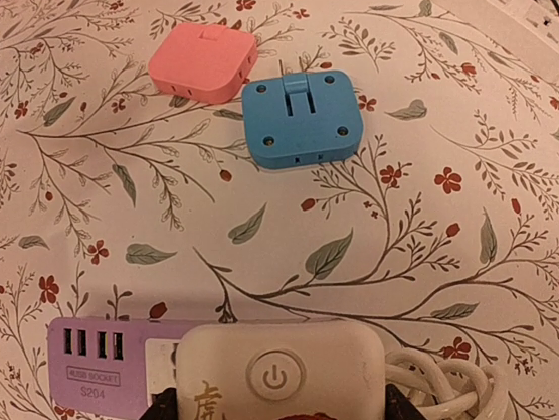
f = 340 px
Answer up or down. In the frame, which way is the purple power strip from the pink adapter near (x=201, y=63)? Answer: down
Is the blue adapter near (x=302, y=119) too broad to fit between fingers with a 9.5 cm opening? Return a boolean. Answer: False
Which horizontal direction in the frame leads the pink adapter near (x=201, y=63) to the purple power strip? Answer: left
From the blue adapter near (x=302, y=119), in which camera directions and by how much does the white plug block near (x=532, y=33) lie? Left/right, up/down, forward/back please. Measure in centimetres. Answer: right 17.1, then up 8.1, then back 0.8
